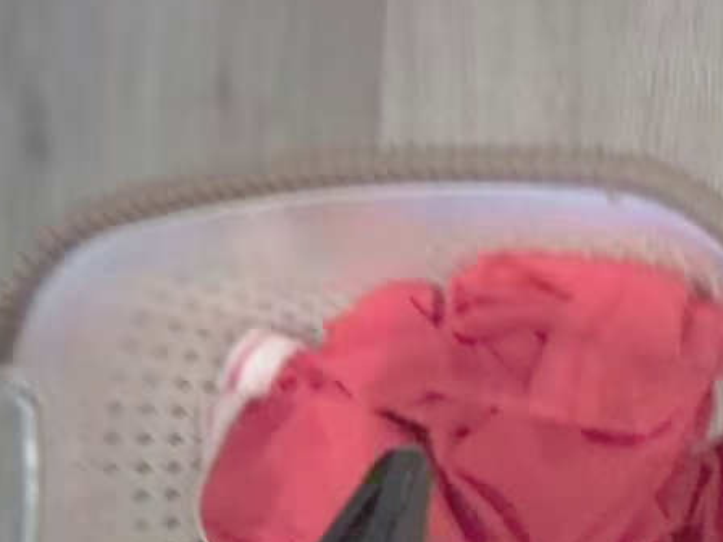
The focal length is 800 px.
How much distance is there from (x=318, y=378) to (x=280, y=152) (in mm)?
167

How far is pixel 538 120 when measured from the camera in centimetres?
41.0

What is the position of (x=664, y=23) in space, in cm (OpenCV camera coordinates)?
(14.8, -12.5, 38.4)

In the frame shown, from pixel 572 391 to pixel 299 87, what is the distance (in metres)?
0.272

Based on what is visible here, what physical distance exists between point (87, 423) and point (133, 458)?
2.5 centimetres

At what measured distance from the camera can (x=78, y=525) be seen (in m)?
0.360

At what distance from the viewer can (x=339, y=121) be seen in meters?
0.471

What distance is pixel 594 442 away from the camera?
11.37 inches

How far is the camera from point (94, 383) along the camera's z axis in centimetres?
35.7

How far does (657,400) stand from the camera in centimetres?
27.1

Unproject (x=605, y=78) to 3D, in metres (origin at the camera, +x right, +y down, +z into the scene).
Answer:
(0.121, -0.098, 0.395)

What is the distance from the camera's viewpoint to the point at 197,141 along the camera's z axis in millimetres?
521

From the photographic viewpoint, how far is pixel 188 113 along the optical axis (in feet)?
1.735

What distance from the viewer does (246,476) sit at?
1.235 ft

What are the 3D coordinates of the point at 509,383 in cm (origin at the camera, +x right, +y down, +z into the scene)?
(5.7, 4.4, 31.2)
